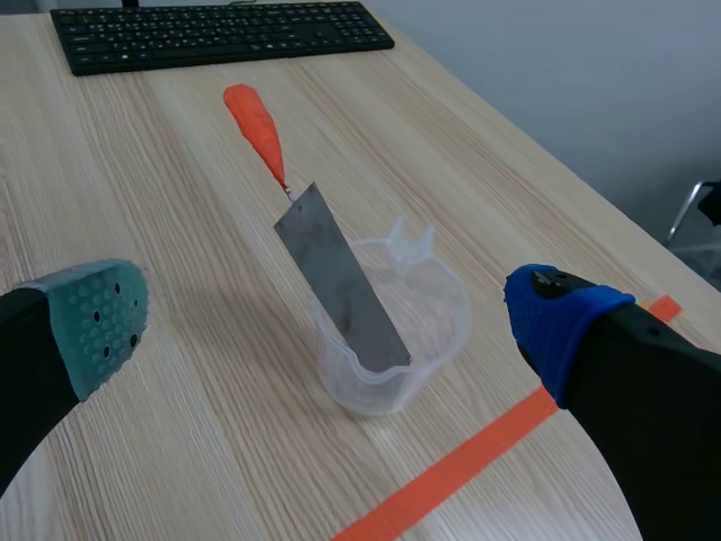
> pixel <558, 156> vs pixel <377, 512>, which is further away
Pixel <558, 156>.
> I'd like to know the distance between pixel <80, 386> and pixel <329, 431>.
~21.3 cm.
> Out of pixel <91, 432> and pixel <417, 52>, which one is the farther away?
Pixel <417, 52>.
